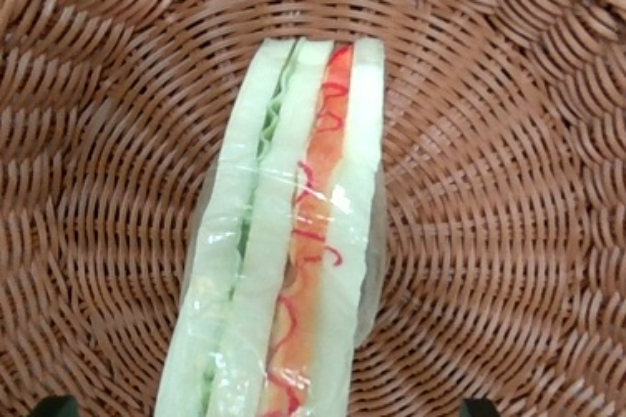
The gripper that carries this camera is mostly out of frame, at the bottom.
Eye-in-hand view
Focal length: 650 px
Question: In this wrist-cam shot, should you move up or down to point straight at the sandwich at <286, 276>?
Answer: In the picture, up.

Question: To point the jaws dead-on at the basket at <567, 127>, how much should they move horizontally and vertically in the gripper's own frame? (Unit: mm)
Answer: The offset is 110 mm right and 66 mm up.

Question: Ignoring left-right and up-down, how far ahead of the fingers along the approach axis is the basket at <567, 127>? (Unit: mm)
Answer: About 103 mm along the axis.

